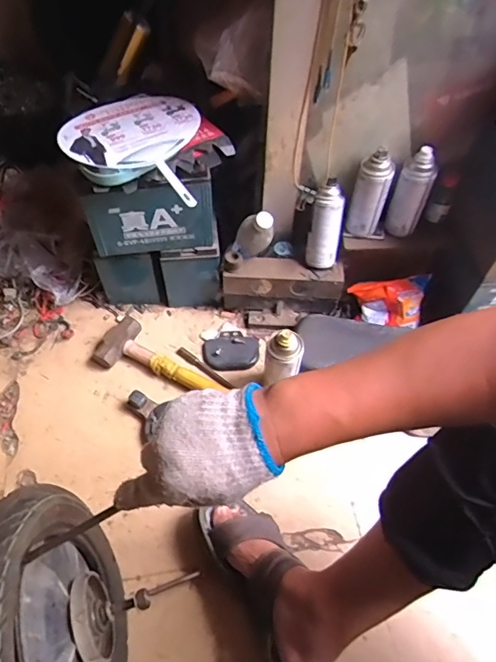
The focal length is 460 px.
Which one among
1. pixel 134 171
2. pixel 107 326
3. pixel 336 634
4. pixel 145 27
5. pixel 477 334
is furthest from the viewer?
pixel 107 326

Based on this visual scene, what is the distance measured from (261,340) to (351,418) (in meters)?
0.637

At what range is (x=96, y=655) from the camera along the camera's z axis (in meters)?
0.497

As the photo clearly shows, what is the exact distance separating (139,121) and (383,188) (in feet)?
1.476

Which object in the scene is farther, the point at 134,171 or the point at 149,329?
the point at 149,329

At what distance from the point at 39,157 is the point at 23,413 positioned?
25.83 inches

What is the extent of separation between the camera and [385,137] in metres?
0.862

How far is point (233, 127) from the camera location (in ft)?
2.882

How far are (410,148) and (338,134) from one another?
0.476 feet

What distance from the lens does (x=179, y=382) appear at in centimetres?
91.6

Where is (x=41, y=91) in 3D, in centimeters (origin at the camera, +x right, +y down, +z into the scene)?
(-54.4, -62.8, 120.7)

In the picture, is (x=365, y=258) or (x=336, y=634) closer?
(x=336, y=634)

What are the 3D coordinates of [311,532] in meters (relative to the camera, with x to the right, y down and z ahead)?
(0.108, 0.342, 0.784)

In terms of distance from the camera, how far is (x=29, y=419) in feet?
2.886

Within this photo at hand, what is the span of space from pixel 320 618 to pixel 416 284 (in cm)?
65.5

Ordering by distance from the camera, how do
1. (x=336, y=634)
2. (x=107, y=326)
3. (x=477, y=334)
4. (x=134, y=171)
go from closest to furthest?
(x=477, y=334), (x=336, y=634), (x=134, y=171), (x=107, y=326)

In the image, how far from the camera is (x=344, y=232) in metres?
0.958

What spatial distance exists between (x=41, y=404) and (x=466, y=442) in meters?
0.758

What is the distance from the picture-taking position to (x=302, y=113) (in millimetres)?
778

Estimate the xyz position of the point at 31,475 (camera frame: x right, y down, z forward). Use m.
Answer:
(-0.397, 0.265, 0.820)

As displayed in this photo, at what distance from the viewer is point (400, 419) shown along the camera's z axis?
372 millimetres

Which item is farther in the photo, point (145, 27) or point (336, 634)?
point (145, 27)

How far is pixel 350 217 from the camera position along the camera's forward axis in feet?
3.059
